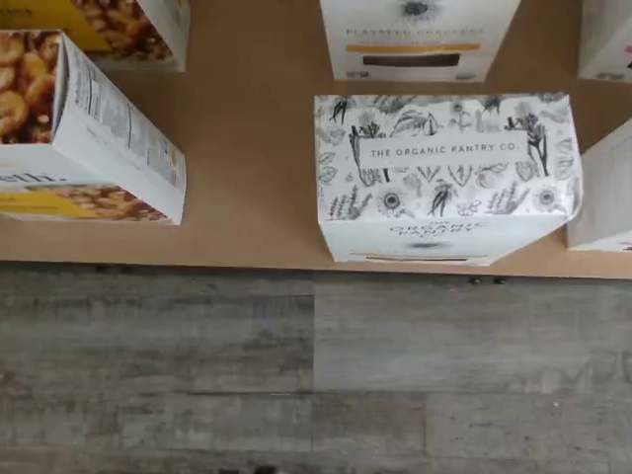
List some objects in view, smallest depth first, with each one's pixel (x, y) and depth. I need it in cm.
white patterned cracker box: [474, 180], 27.7 cm
white patterned cracker box: [73, 146], 29.5 cm
white patterned cracker box: [603, 222], 38.4 cm
white patterned cracker box: [369, 39], 40.7 cm

